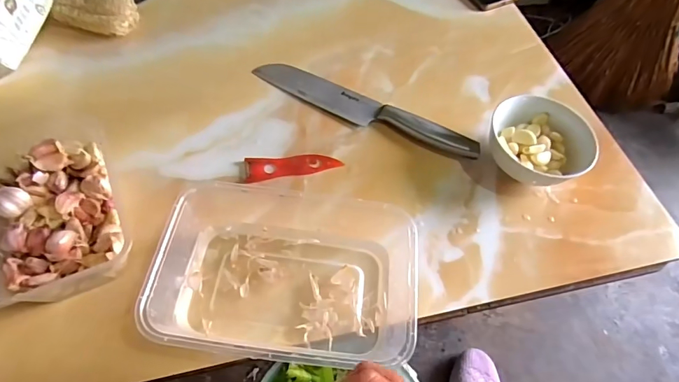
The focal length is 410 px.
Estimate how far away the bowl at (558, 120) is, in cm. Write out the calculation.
Edge pixels: (489, 142), (598, 142)
Actual size across the view ≈ 12.4 cm
Apparent size = 598 - 489 = 109 px
Distance = focal length * actual size / apparent size = 410 * 12.4 / 109 = 46.6 cm
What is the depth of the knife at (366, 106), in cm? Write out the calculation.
Edge pixels: (255, 69), (478, 155)
Actual size across the view ≈ 29.2 cm
Apparent size = sqrt((478 - 255)^2 + (155 - 69)^2) = 239 px
Distance = focal length * actual size / apparent size = 410 * 29.2 / 239 = 50.1 cm
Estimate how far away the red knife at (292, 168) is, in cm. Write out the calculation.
Edge pixels: (241, 170), (344, 164)
Actual size across the view ≈ 11.5 cm
Apparent size = sqrt((344 - 241)^2 + (170 - 164)^2) = 103 px
Distance = focal length * actual size / apparent size = 410 * 11.5 / 103 = 45.8 cm
